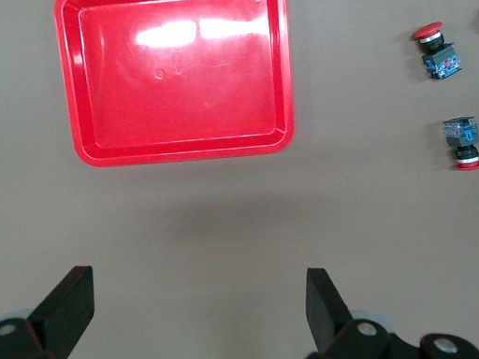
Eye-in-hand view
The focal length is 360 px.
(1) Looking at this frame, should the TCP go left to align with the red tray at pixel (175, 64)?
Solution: Yes.
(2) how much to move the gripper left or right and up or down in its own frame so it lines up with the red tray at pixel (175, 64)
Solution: Left by 2.5 inches, up by 5.5 inches.
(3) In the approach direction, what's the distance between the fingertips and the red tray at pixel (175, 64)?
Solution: Approx. 15.7 inches.
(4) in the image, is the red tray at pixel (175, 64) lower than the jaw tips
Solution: No.
